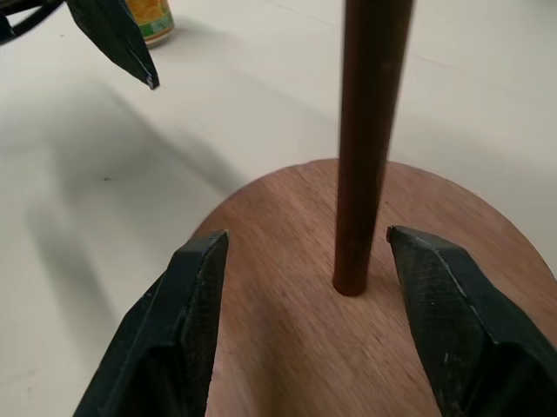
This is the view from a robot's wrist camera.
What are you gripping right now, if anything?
I'm not gripping anything; my two black fingers are open with a gap between them.
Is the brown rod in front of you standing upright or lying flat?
The brown rod is standing upright.
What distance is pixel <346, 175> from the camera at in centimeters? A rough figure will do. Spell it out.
eight centimetres
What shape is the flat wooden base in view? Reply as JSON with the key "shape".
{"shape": "round"}
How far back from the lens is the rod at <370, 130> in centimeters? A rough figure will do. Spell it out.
seven centimetres
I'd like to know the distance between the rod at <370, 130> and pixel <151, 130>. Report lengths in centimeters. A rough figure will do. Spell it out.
twenty centimetres
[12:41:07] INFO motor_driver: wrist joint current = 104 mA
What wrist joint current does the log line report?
The log line reports a wrist joint current of 104 mA.
